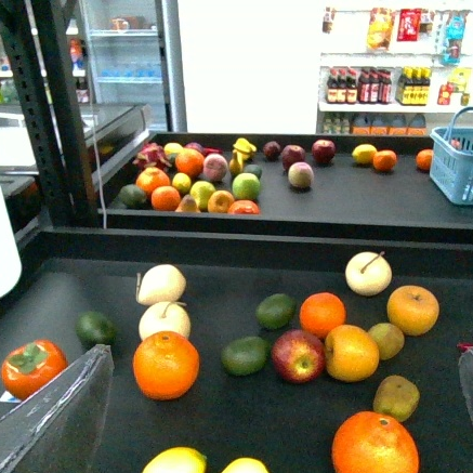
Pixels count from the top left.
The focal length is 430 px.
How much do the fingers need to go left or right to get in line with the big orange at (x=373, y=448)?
0.134 m right
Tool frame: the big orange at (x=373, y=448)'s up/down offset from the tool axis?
0.355 m down
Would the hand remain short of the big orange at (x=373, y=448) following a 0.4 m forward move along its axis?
No
